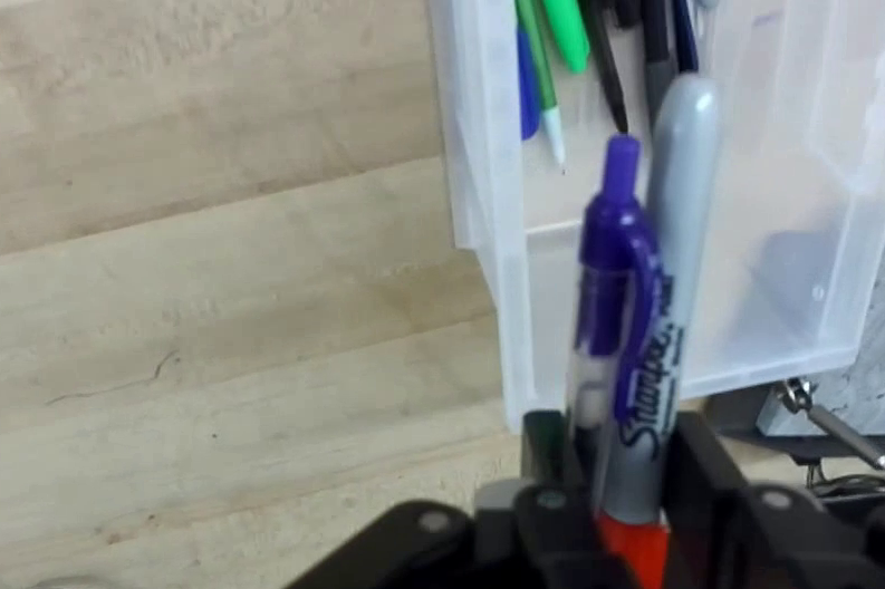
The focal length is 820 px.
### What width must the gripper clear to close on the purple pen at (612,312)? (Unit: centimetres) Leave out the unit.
1.3

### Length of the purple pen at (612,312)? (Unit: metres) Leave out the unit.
0.053

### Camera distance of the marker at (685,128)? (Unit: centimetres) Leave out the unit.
13.2

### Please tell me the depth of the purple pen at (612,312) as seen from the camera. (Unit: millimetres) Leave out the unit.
144

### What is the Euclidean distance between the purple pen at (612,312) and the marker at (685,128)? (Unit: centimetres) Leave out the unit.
3.3

